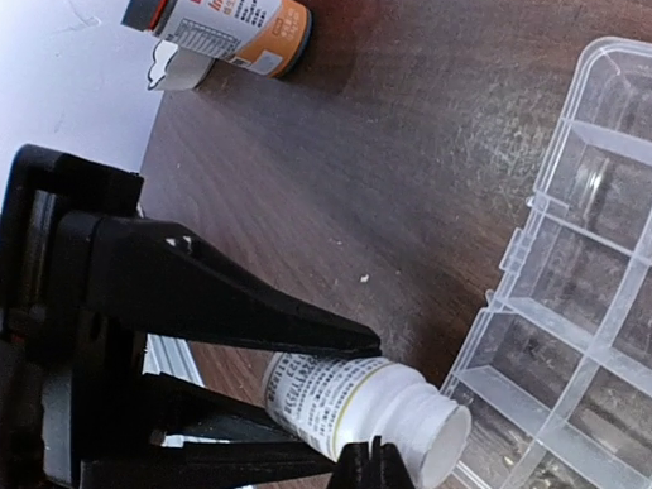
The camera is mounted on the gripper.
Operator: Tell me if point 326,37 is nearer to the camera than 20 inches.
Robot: Yes.
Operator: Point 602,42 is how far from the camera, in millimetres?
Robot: The depth of point 602,42 is 101 millimetres.
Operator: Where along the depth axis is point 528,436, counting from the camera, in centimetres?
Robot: Measured from the camera, point 528,436 is 10.8 centimetres away.
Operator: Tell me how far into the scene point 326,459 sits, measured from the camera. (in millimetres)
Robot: Along the camera's viewing axis, point 326,459 is 114 millimetres out.
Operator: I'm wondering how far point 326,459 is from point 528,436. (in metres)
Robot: distance from point 528,436 to point 326,459 is roughly 0.060 metres
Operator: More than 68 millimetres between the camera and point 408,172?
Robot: Yes.
